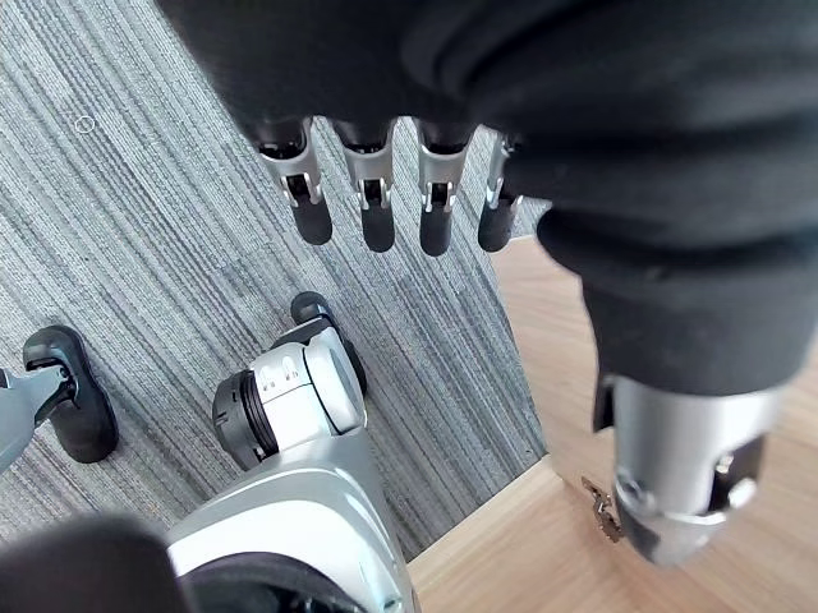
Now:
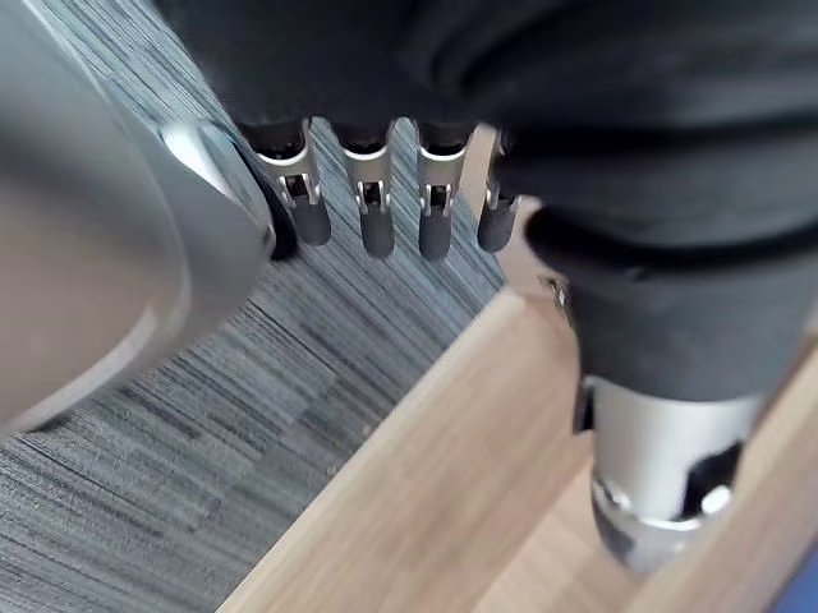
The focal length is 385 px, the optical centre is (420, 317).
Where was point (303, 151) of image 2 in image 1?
on the gripper
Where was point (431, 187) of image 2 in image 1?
on the gripper
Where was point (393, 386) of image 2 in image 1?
[424, 531]
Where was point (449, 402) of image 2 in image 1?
[474, 568]
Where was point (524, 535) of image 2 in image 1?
out of view
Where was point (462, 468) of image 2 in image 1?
out of view
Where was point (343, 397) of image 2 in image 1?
hidden
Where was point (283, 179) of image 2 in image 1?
on the gripper
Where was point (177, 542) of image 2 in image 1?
out of view
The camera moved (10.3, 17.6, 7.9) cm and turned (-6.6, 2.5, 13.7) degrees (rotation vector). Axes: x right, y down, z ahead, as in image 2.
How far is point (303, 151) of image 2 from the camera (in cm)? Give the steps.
Match in image 1: it moves with the camera, so can't triangulate
Depth by eye ≈ 11.0 cm
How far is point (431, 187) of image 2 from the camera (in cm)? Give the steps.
Match in image 1: it moves with the camera, so can't triangulate
Depth by eye ≈ 13.2 cm
